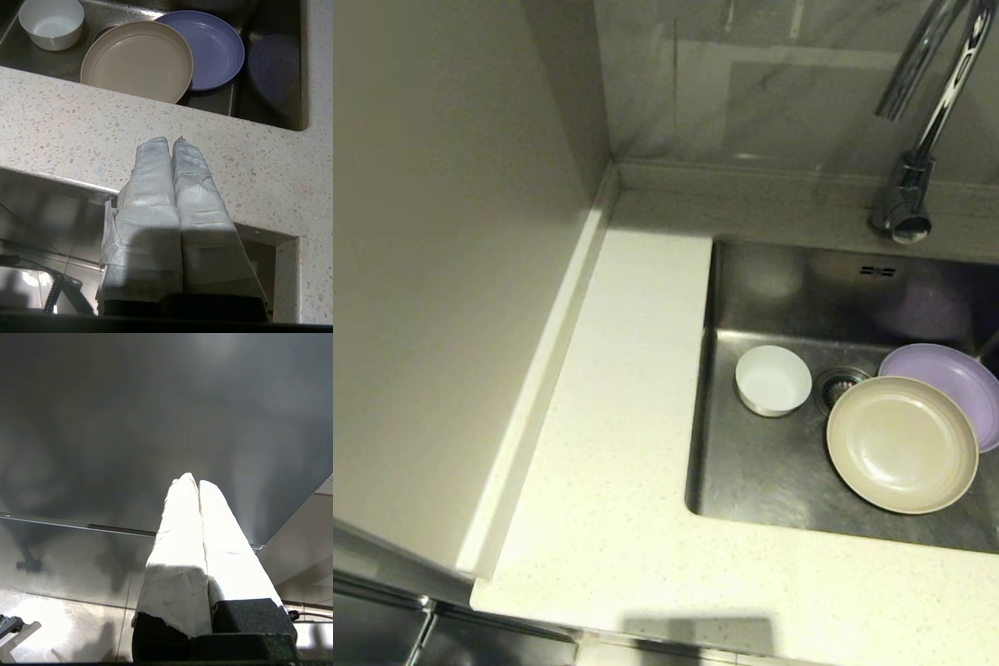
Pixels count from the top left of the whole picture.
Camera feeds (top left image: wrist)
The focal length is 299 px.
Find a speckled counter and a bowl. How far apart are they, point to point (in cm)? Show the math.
Speckled counter: at (27, 121), depth ≈ 25.4 cm
Bowl: at (51, 23), depth ≈ 54.5 cm
Difference in the image plane ≈ 23.7 cm
Depth difference = 54.5 − 25.4 = 29.1 cm
Distance = √(difference in the image plane² + depth difference²) = √(23.7² + 29.1²) = 37.5 cm
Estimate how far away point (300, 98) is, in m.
0.287
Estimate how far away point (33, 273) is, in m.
0.734
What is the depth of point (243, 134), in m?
0.260
